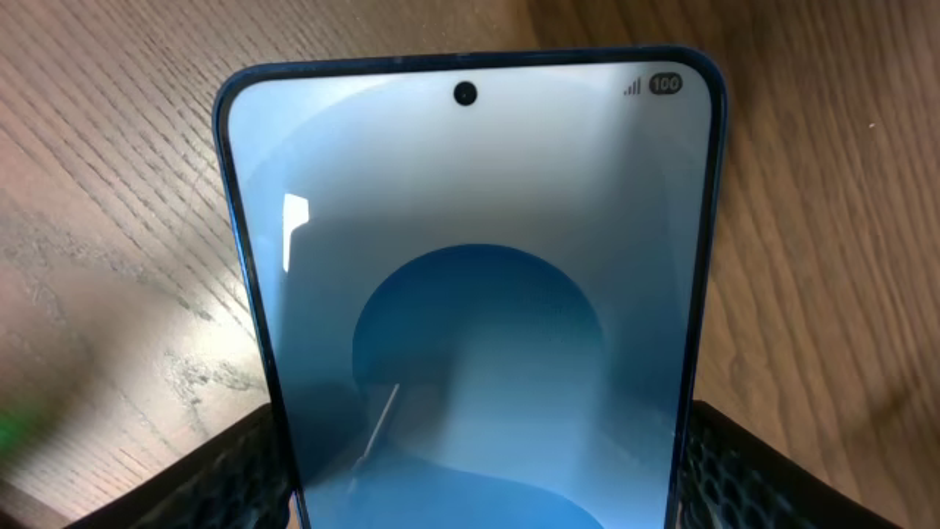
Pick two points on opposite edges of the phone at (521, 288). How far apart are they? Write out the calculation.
Physical span ≈ 7.5 cm
Edge pixels: (248, 293), (705, 286)
Apparent span = √((705 − 248)² + (293 − 286)²) = 457 px
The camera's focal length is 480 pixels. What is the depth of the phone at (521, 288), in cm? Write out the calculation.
Depth = focal length × physical span ÷ apparent span = 480 × 7.5 ÷ 457 = 7.9 cm
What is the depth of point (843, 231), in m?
0.22
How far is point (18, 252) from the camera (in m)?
0.20
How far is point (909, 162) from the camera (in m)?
0.21
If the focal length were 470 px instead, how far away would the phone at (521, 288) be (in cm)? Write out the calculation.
Depth = focal length × physical span ÷ apparent span = 470 × 7.5 ÷ 457 = 7.7 cm
